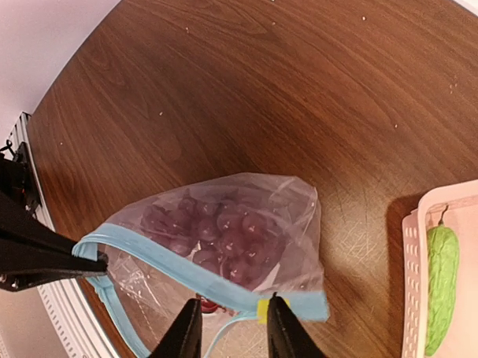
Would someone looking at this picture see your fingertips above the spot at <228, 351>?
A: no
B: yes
B
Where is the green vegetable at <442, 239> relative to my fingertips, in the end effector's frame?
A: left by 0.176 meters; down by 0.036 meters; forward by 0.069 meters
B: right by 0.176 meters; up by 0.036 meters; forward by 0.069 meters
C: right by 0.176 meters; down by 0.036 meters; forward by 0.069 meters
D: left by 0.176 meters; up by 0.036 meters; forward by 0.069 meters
C
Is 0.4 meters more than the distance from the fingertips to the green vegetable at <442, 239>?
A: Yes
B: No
A
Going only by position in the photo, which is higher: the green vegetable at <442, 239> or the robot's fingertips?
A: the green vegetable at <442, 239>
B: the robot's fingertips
A
